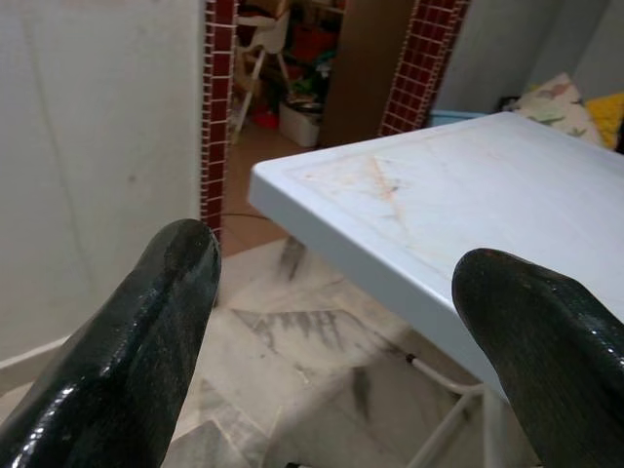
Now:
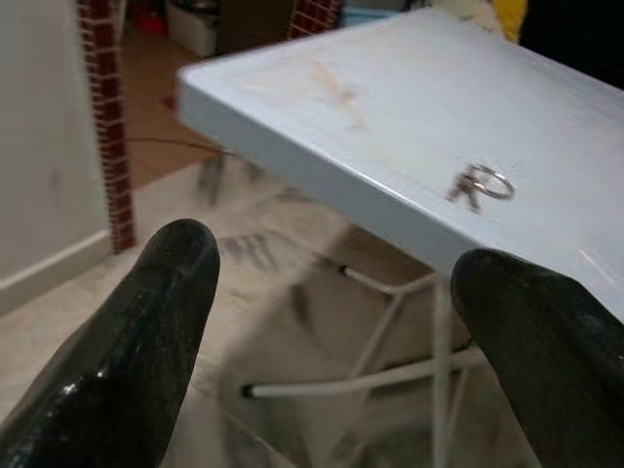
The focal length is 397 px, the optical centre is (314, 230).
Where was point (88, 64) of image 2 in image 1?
[202, 153]
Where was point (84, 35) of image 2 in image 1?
[203, 132]
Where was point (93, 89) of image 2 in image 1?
[202, 172]
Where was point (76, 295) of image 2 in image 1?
hidden
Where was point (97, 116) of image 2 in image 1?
[202, 193]
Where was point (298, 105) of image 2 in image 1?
[343, 195]
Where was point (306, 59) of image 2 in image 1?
[364, 157]
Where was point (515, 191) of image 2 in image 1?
hidden
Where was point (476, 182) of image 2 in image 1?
hidden
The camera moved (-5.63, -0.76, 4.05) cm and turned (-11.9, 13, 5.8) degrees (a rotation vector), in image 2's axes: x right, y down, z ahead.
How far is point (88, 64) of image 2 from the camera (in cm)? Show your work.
Match in image 1: (202, 153)
Lens distortion: small
Corrected for the turn = (202, 153) rotated by (11.9, -13, -5.8) degrees = (71, 68)
Parallax in x = 71 - 88 = -17 px
Pixels from centre = 71 - 314 = -243 px
Depth = (focal length × move right - pixels from centre × move ahead) / parallax = (397 × (-5.63) - (-243) × 4.05) / (-17) = (-2235.11 - (-984.15)) / (-17) = -1250.96 / (-17) = 73.6 cm
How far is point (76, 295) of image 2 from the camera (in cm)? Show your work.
Match in image 1: hidden, so can't triangulate
Depth ≈ 93.6 cm
